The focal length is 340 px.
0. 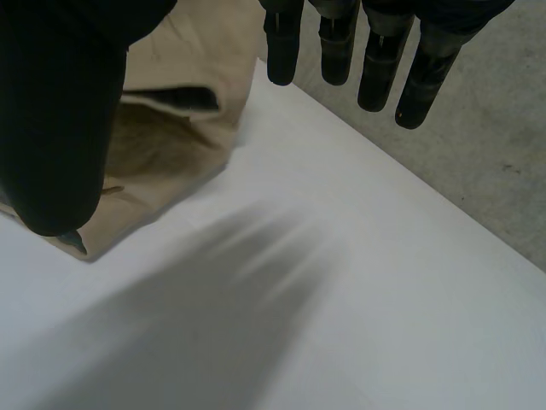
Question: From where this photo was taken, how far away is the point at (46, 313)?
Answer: approximately 153 millimeters

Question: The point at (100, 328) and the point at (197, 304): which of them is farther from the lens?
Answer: the point at (197, 304)

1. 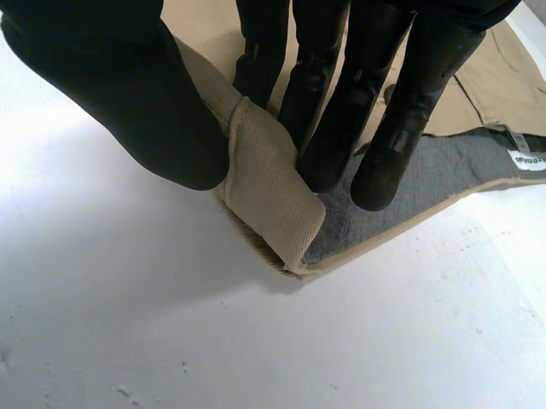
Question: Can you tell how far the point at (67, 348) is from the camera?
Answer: approximately 94 millimeters

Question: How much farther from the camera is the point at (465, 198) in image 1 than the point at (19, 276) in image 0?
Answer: 42 millimeters

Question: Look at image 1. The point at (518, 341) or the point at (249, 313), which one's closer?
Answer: the point at (249, 313)

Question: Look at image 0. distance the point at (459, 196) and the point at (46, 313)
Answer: approximately 677 millimeters

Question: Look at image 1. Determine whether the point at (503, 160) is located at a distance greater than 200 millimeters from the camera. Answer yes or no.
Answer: yes

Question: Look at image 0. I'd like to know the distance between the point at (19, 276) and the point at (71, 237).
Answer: approximately 28 millimeters

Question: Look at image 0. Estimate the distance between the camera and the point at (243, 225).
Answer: approximately 262 millimeters

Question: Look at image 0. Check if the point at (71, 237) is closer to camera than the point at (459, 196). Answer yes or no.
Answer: yes

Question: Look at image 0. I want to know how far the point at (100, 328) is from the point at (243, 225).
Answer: approximately 127 millimeters

